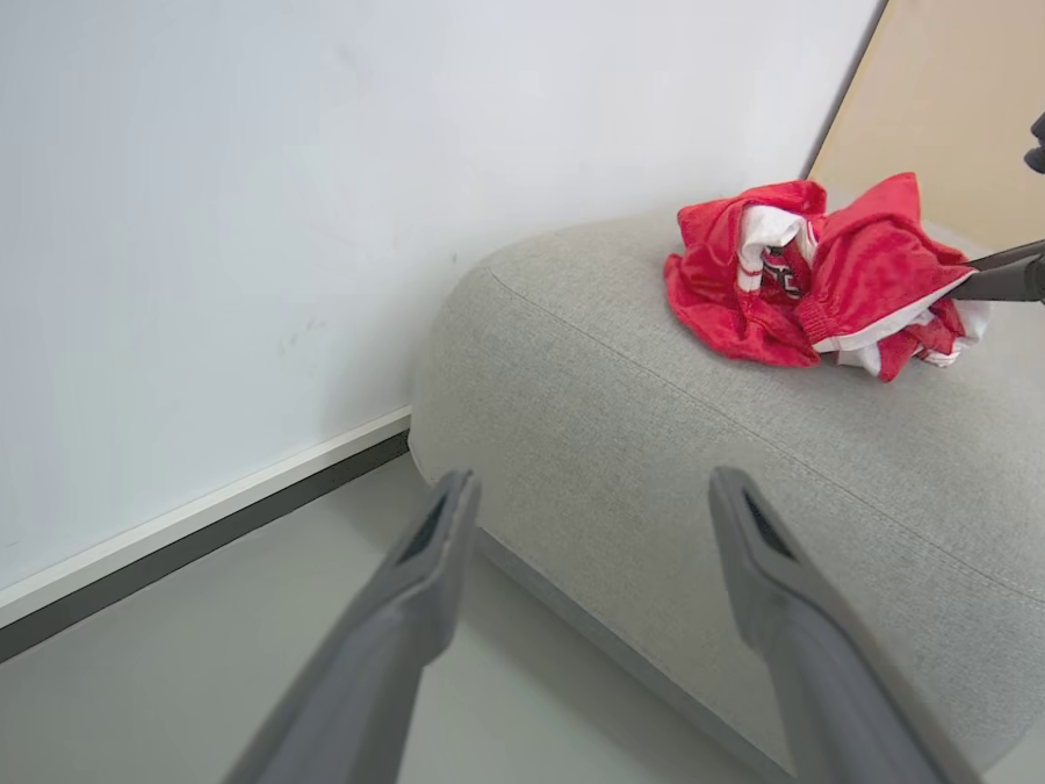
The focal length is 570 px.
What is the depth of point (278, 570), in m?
0.570
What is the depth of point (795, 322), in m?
0.422
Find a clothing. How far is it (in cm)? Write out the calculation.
Position in the image: (804, 282)
Edge pixels: (668, 293), (971, 272)
Span in pixels = sqrt((971 - 668)**2 + (293 - 272)**2) = 304 px
Physical span ~ 20.9 cm
Distance from the camera = focal length * physical span / span in pixels = 570 * 20.9 / 304 = 39.2 cm
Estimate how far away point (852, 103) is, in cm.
135.7
